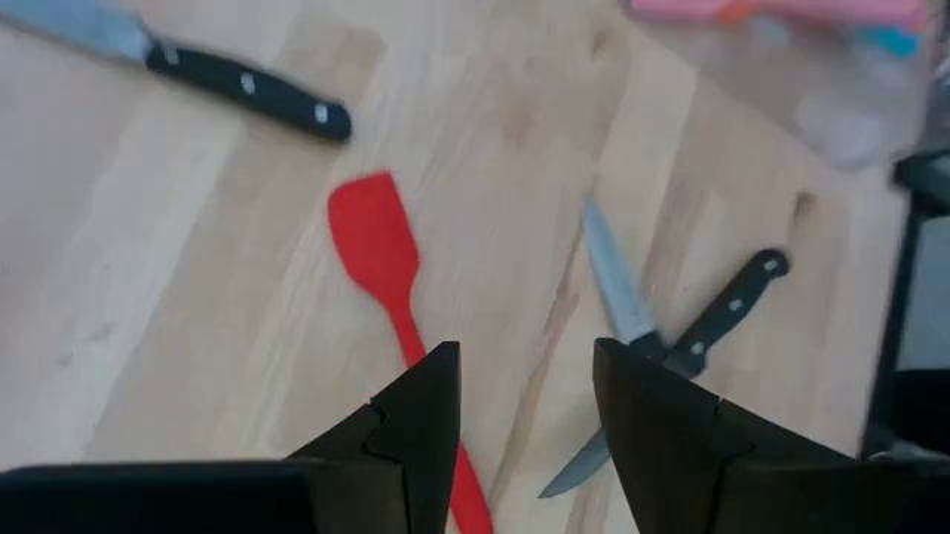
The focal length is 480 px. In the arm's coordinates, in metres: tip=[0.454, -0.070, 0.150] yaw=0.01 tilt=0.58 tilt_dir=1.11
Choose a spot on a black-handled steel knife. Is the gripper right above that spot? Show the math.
Black-handled steel knife: pixel (100, 28)
Spot straight below the gripper: (419, 353)
Offset right in the image ≈ -0.156 m
Offset up in the image ≈ 0.151 m
Image right, in the arm's axes = (cos(yaw), sin(yaw)) = (cos(0.01), sin(0.01)) = (1.000, 0.010)
Image up, in the arm's axes = (-sin(yaw), cos(yaw)) = (-0.010, 1.000)
Move = offset right × image right + offset up × image up = -0.156 × (1.000, 0.010) + 0.151 × (-0.010, 1.000) = (-0.158, 0.149) m
Target = tip + move = (0.454, -0.070) + (-0.158, 0.149) = (0.296, 0.079) m
Length of the move = √((-0.158)² + 0.149²) = 0.217 m
Lined up (within 0.02 m)? 0.217 ≥ 0.02, so no
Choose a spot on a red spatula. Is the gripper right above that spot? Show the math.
Red spatula: pixel (371, 230)
Spot straight below the gripper: (419, 353)
Offset right in the image ≈ -0.026 m
Offset up in the image ≈ 0.062 m
Image right, in the arm's axes = (cos(yaw), sin(yaw)) = (cos(0.01), sin(0.01)) = (1.000, 0.010)
Image up, in the arm's axes = (-sin(yaw), cos(yaw)) = (-0.010, 1.000)
Move = offset right × image right + offset up × image up = -0.026 × (1.000, 0.010) + 0.062 × (-0.010, 1.000) = (-0.027, 0.062) m
Target = tip + move = (0.454, -0.070) + (-0.027, 0.062) = (0.427, -0.008) m
Length of the move = √((-0.027)² + 0.062²) = 0.068 m
Lined up (within 0.02 m)? 0.068 ≥ 0.02, so no
